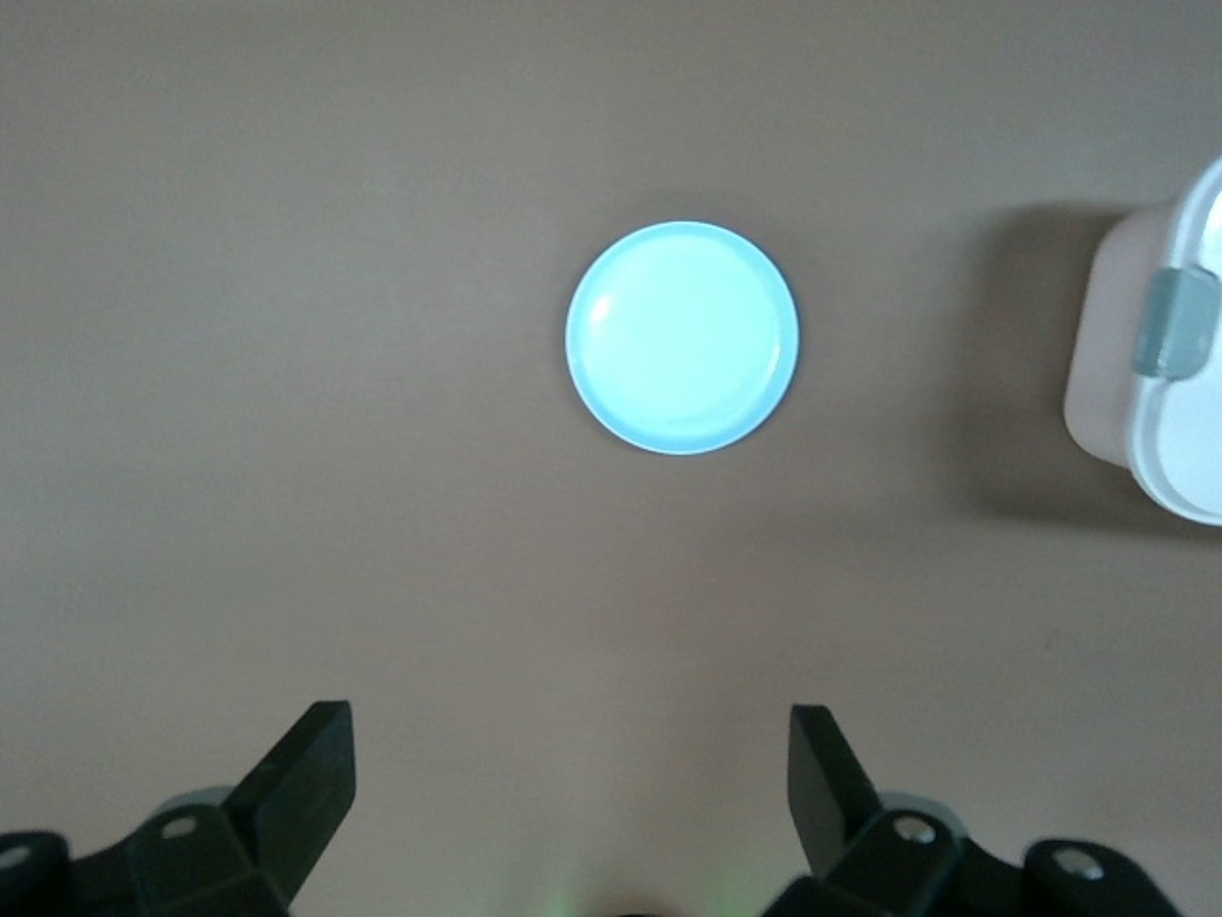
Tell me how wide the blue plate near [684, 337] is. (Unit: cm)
~18.9 centimeters.
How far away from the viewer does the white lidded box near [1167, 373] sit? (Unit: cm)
~44.5 centimeters.
